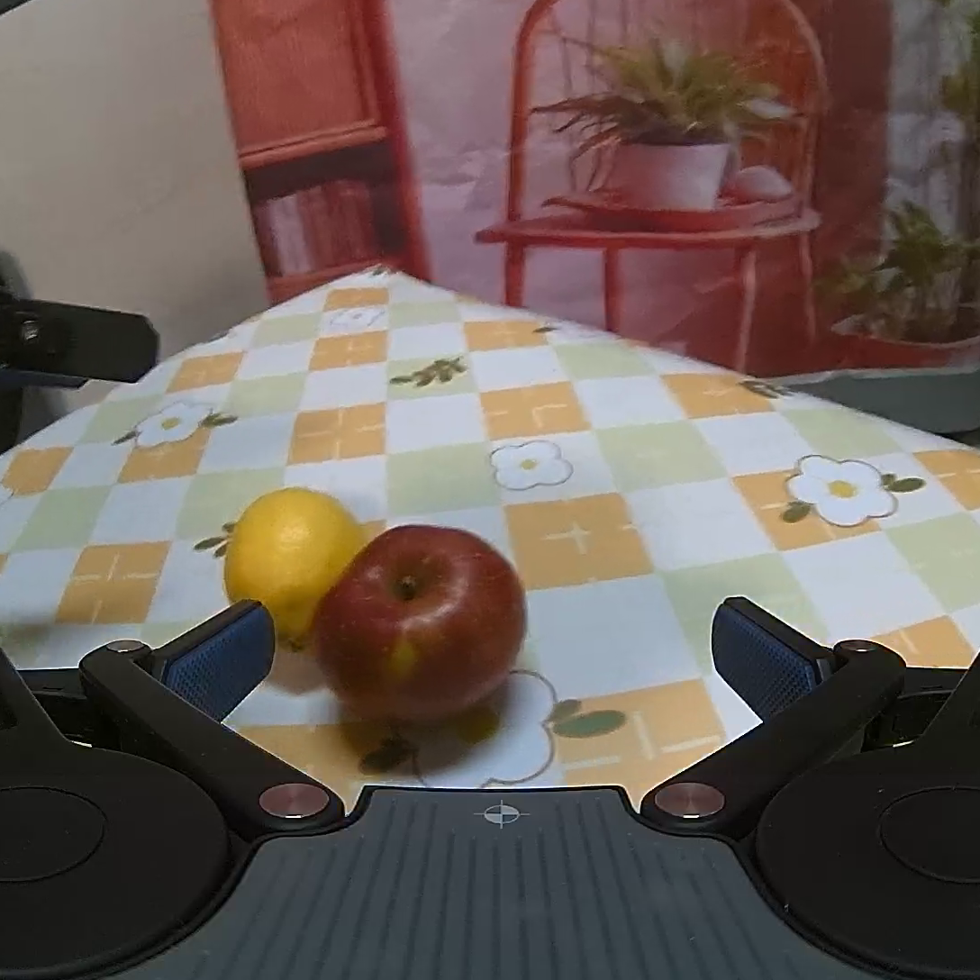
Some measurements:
Query: Facing the same way as the lens, would the lemon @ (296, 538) be off to your left or right?
Result: Left.
Query: With pixel columns counted from the left edge, is the lemon's column minus the centre column negative or positive?
Result: Negative.
